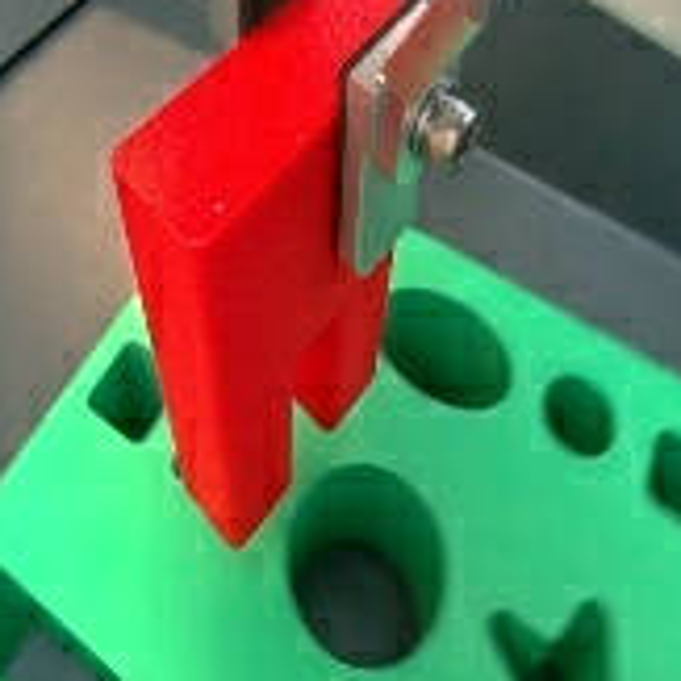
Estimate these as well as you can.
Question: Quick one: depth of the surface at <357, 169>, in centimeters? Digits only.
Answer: 12.3

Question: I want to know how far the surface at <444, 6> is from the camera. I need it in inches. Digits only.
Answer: 4.3

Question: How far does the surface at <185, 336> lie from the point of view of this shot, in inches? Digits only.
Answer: 5.1

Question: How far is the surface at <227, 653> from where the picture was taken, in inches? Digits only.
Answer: 7.8

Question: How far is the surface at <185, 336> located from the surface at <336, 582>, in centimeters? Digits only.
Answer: 15.3

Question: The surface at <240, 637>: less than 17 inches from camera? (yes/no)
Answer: yes

